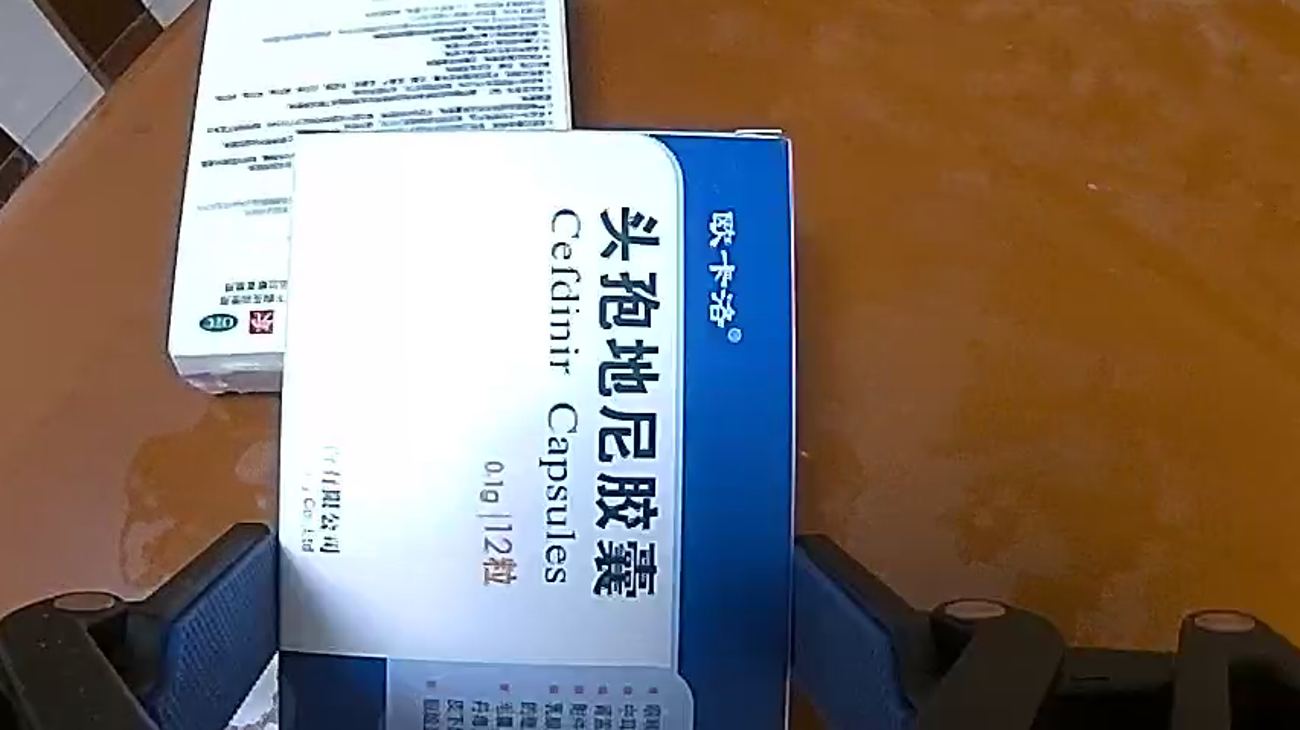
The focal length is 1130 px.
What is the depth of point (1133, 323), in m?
0.199
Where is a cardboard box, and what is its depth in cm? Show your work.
Location: (535, 483)
Edge pixels: (281, 513), (791, 513)
Size in pixels = 791 - 281 = 510 px
Real size ~ 6.2 cm
Distance = focal length * real size / size in pixels = 1130 * 6.2 / 510 = 13.7 cm
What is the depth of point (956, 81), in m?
0.222
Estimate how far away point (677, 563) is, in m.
0.130
